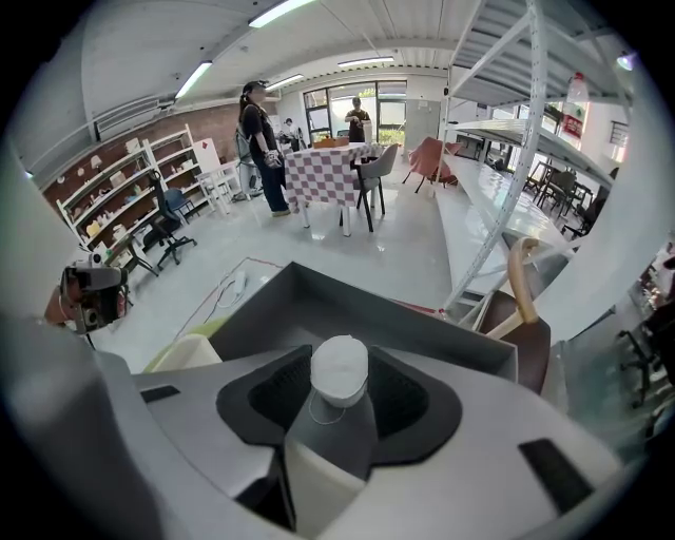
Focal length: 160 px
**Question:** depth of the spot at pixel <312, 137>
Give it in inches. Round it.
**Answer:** 201 in.

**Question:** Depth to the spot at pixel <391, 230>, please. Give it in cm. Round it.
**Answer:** 160 cm.

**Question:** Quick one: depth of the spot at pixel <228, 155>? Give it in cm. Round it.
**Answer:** 358 cm.

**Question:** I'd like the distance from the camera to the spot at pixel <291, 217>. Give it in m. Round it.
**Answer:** 1.98 m.

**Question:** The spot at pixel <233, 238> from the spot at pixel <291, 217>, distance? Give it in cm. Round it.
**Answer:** 80 cm.

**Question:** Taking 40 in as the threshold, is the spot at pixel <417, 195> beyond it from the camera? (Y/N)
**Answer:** Y.

